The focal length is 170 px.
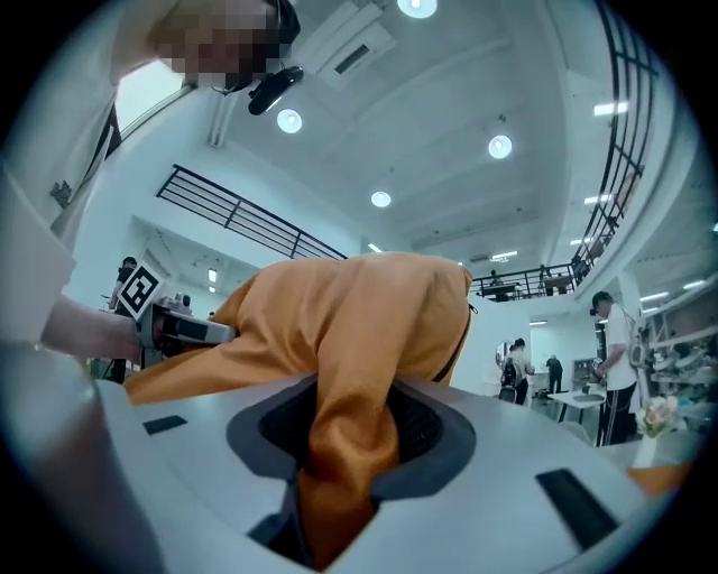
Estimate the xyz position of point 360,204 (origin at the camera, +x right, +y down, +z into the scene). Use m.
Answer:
(0.149, -2.940, 5.569)

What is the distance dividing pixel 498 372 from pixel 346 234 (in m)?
5.35

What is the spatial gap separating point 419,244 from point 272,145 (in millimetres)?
6884

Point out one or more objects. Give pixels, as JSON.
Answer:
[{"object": "white table", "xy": [582, 398]}]

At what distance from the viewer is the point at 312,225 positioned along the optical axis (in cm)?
431.1

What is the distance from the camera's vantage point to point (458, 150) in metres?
3.37

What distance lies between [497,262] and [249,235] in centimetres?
993.8

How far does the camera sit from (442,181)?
14.384ft

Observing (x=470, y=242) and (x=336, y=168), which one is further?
(x=470, y=242)

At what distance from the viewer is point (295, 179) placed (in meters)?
3.96

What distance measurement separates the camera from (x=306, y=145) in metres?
3.76

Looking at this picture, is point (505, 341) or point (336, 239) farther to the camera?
point (336, 239)

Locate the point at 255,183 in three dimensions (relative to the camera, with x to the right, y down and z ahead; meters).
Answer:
(-2.356, -2.450, 3.223)

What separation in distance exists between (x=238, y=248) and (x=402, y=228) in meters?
6.01

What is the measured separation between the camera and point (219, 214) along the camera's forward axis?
2.58 meters

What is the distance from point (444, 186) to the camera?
453.2 centimetres

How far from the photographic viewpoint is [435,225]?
6.22 meters

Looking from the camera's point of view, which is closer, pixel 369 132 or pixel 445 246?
pixel 369 132
